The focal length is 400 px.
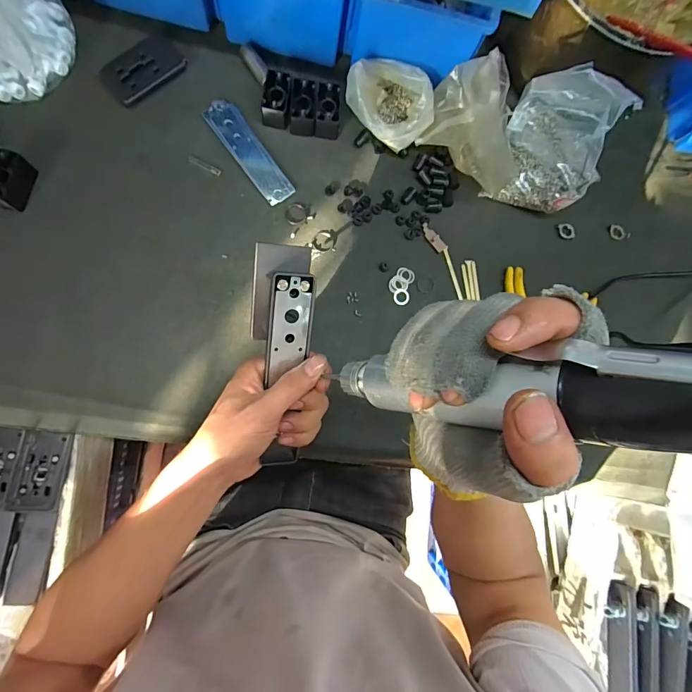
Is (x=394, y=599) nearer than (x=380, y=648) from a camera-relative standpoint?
No

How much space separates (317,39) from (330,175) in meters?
0.155

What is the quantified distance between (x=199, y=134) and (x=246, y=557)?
49.2 centimetres

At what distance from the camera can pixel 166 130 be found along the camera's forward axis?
1.538 ft

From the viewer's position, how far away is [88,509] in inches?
18.67

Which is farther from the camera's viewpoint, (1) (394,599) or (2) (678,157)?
(2) (678,157)

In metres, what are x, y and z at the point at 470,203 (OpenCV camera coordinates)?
(0.156, -0.179, 0.498)

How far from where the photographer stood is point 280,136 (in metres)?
0.485

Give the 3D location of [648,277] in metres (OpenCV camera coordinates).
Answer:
(0.393, -0.089, 0.516)

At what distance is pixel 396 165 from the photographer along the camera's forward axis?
1.617 feet

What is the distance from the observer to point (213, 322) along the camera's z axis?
44.4 cm

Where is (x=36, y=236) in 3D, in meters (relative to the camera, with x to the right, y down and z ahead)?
(-0.336, -0.119, 0.431)

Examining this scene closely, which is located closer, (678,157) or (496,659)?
(496,659)

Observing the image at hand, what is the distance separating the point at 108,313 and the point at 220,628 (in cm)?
33.3

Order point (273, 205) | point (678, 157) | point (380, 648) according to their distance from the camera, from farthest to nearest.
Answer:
1. point (678, 157)
2. point (273, 205)
3. point (380, 648)

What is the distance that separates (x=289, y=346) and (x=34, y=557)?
0.391 meters

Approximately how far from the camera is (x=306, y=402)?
12.89 inches

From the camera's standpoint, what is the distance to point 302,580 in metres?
0.382

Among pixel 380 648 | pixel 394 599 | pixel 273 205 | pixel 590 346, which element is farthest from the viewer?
pixel 273 205

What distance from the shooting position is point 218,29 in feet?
1.592

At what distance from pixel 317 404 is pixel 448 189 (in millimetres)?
327

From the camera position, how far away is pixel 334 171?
483mm

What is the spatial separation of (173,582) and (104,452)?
180 mm
